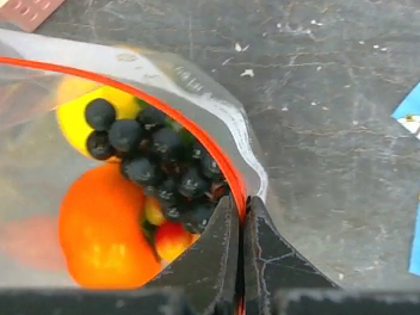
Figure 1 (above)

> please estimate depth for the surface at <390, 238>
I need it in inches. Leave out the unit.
15.7
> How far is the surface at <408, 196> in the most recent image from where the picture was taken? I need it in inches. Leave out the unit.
15.7
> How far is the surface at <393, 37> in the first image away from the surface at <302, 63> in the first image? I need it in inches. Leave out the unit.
3.4
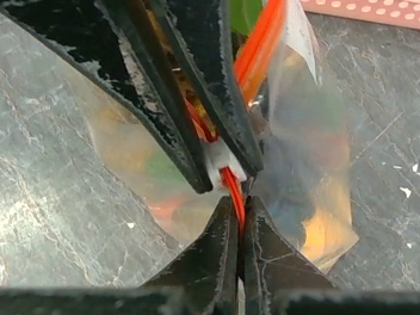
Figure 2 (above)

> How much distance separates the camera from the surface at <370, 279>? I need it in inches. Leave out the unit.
14.4
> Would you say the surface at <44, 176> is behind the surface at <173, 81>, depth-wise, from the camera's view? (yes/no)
yes
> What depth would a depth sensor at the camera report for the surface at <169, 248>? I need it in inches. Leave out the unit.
14.0
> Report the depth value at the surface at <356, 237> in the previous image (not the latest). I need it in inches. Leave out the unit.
15.8
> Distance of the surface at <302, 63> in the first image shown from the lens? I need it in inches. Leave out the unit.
16.3
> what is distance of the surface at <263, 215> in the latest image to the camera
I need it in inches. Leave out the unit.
4.9
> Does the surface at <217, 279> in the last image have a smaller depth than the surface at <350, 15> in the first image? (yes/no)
yes
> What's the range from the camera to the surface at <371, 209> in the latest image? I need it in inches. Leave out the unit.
15.1
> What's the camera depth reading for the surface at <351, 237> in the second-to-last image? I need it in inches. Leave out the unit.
15.8
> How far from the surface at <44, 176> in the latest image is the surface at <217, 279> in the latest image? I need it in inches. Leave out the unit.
12.1
